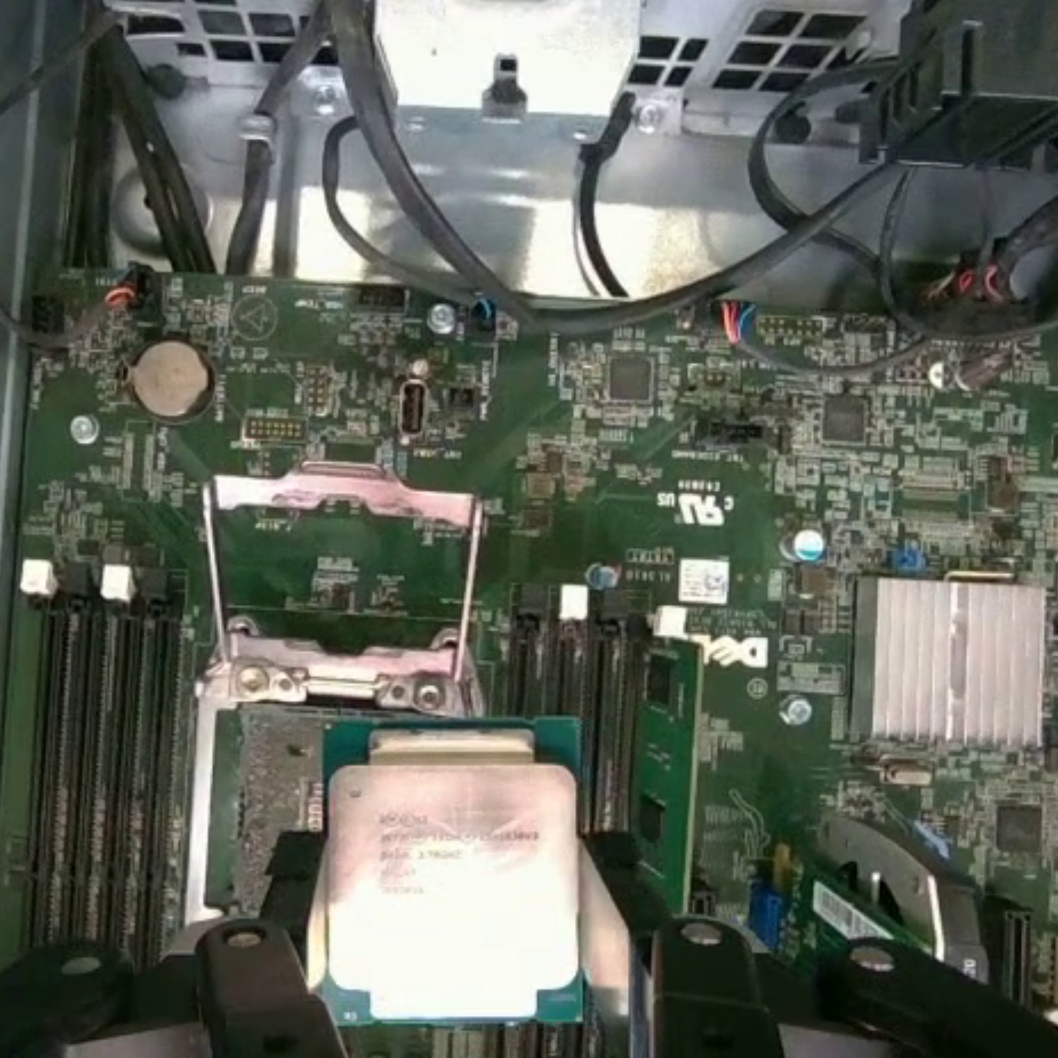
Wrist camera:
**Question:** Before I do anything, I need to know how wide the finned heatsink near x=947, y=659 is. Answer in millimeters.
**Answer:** Looks like 46 mm.

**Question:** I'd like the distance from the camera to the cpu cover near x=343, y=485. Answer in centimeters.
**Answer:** It's about 24 cm away.

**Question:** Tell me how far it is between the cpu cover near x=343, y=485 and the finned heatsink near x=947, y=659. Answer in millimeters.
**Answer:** Estimated: 161 mm.

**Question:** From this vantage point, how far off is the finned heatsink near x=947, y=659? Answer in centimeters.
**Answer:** Approximately 23 cm.

